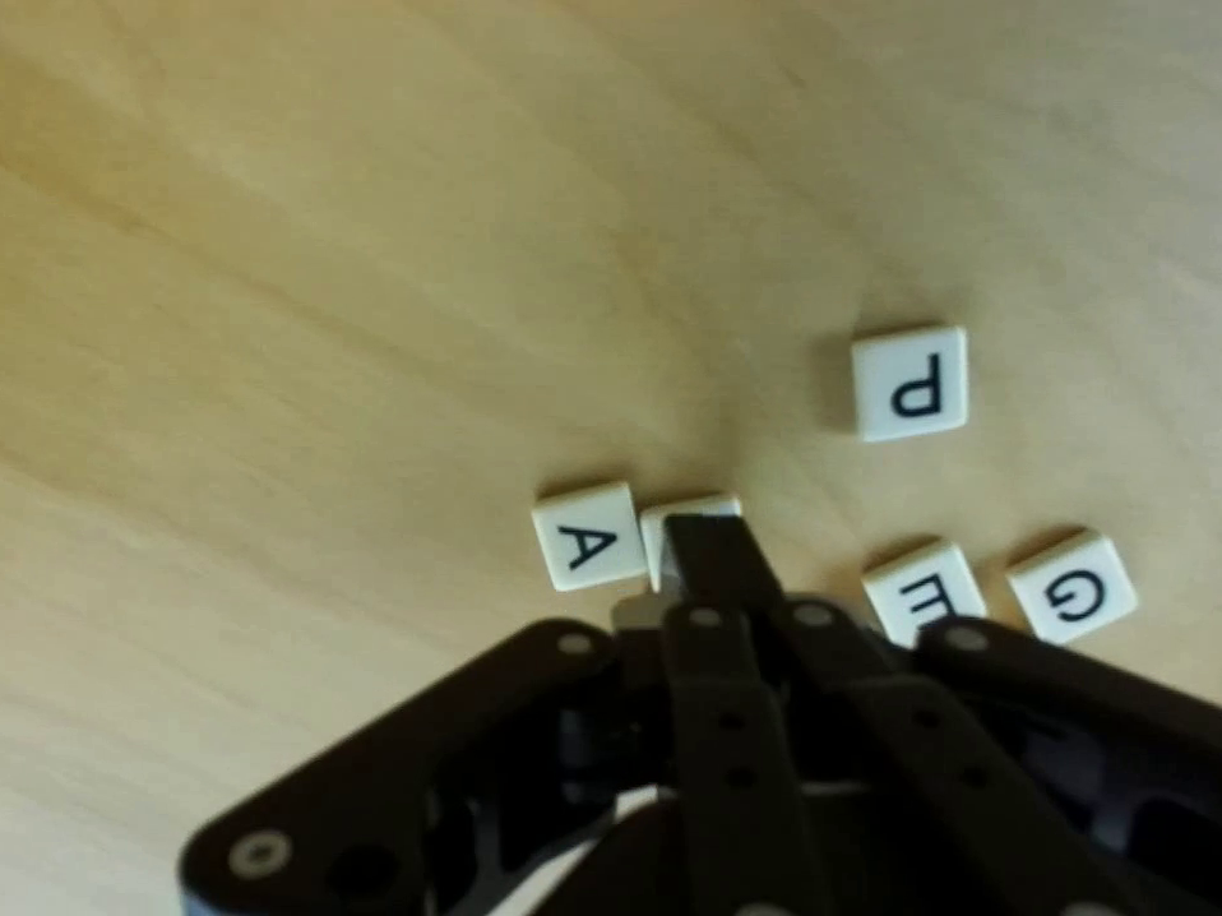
[request] Is the block at (907, 362) more than 4 cm wide? Write 1 for yes and 0 for no.
[reply] 0
[request] Does the block at (907, 362) need to move down or up in the image so that it reaches the tile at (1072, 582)?
[reply] Down
